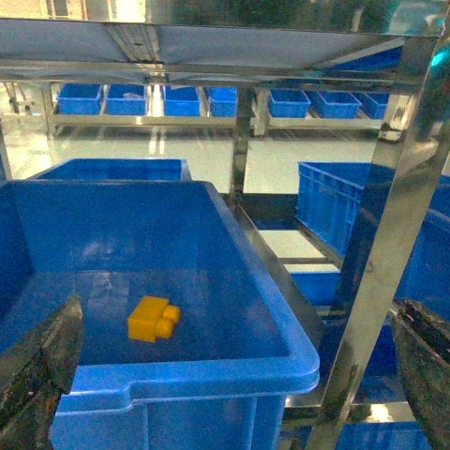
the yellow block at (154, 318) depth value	51 cm.
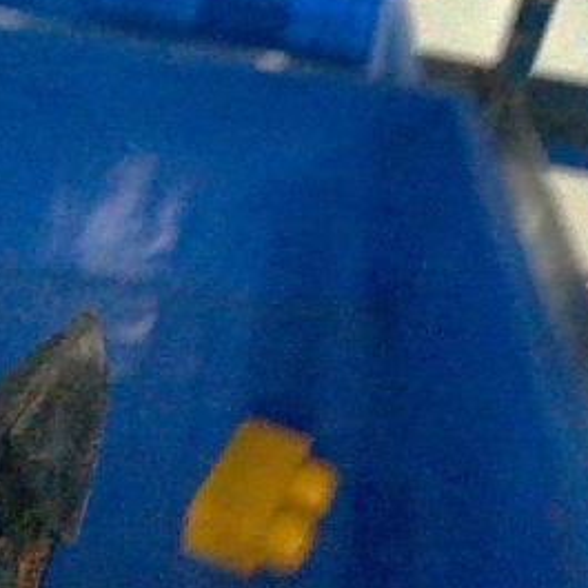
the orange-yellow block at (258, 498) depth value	43 cm.
